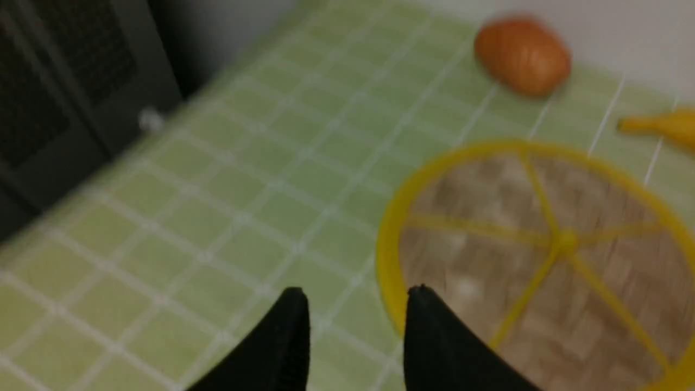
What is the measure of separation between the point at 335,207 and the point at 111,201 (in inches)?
6.79

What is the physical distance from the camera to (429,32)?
0.493 m

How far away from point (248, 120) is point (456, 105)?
187mm

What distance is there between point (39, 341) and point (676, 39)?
1.850 ft

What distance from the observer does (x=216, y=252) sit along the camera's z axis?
36.0 centimetres

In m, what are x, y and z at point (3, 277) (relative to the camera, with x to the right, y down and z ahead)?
(-0.240, 0.053, 0.340)

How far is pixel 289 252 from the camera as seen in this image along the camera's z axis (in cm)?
36.2

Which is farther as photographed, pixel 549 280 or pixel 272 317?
pixel 549 280

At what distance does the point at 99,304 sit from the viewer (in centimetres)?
33.8

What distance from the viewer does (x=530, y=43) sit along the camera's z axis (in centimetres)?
43.4

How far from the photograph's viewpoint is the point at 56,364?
31.5 centimetres

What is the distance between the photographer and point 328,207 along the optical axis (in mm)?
386

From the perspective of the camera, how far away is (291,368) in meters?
0.089

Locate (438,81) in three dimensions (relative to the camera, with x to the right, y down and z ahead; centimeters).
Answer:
(8.3, -11.3, 46.0)

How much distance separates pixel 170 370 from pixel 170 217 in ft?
0.376

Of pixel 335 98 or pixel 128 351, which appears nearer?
pixel 128 351

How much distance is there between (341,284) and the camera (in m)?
0.351

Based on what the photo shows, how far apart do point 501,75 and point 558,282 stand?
0.205 metres

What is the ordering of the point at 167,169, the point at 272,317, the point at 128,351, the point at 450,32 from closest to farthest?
the point at 272,317, the point at 128,351, the point at 167,169, the point at 450,32

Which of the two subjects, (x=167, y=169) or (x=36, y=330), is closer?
(x=36, y=330)

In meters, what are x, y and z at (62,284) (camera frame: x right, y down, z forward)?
(-0.200, 0.058, 0.343)

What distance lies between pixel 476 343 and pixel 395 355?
0.255m

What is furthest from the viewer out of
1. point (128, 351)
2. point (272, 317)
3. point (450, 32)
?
point (450, 32)
